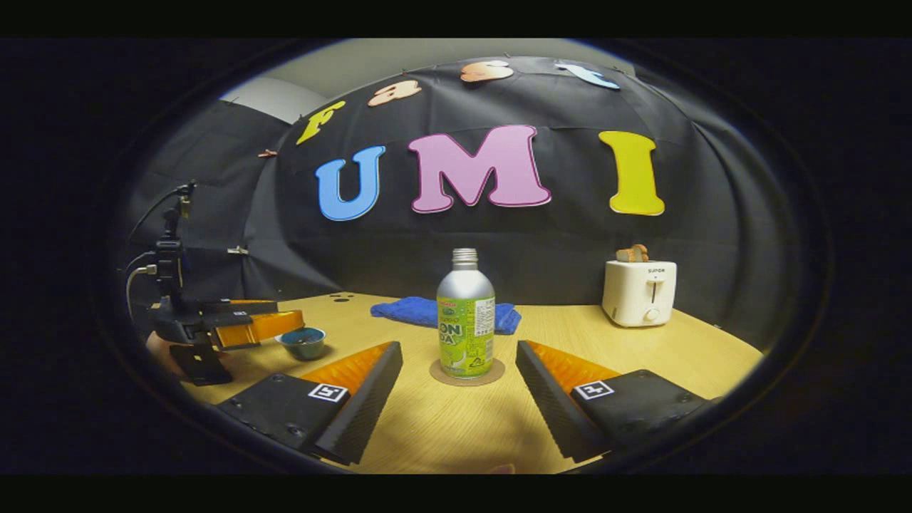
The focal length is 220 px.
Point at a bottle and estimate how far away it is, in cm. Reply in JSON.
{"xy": [465, 320], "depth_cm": 21.4}
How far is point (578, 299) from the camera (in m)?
0.523
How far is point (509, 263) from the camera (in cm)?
54.1
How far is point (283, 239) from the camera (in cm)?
59.1
